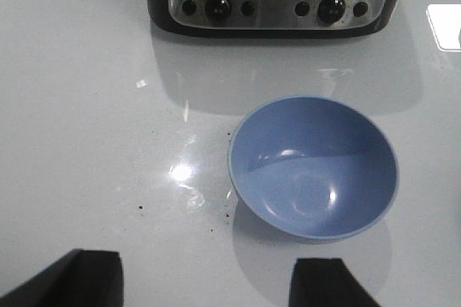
Edge to edge, how wide is the blue bowl near 314,166?
1. 23.6 cm
2. 13.4 cm
Answer: 2
Say the depth of the blue bowl near 314,166.
1. 27.3 cm
2. 39.5 cm
Answer: 2
